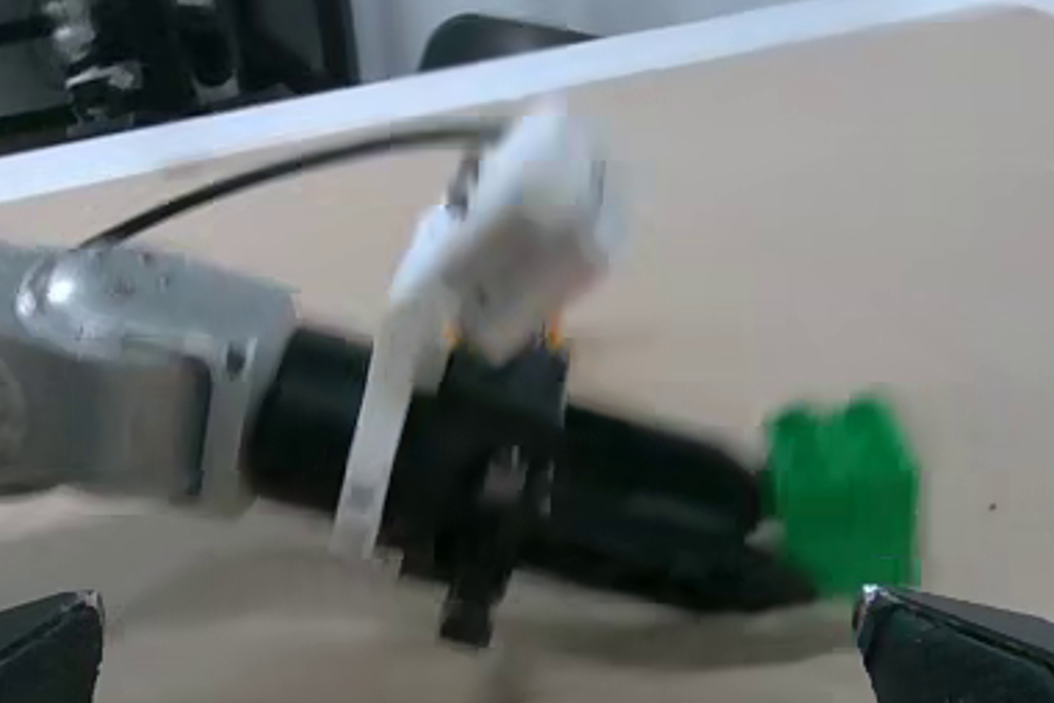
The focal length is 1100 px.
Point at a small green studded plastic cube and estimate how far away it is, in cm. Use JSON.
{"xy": [842, 474], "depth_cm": 25.8}
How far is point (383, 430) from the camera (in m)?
0.246
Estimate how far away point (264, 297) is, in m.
0.268
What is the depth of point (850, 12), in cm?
81.4
